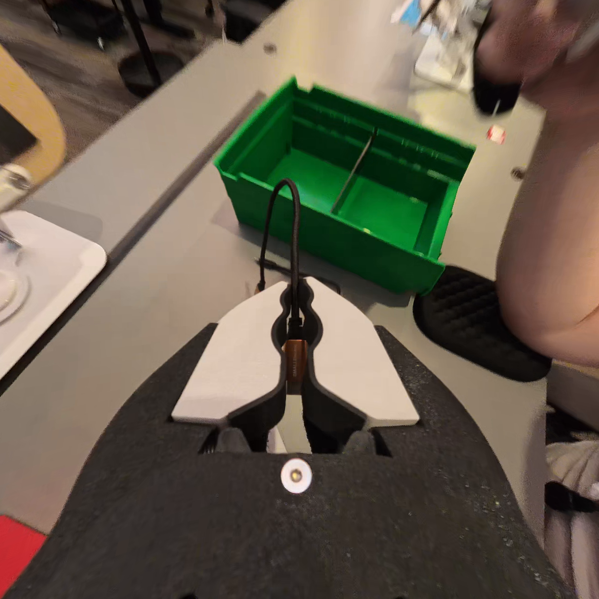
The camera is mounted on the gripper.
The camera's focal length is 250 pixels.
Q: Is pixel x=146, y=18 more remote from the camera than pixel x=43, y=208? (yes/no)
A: Yes.
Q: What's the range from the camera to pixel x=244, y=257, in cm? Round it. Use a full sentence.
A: The depth of pixel x=244, y=257 is 36 cm.
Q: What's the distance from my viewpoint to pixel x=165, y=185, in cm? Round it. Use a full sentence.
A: The z-distance from the camera to pixel x=165, y=185 is 39 cm.
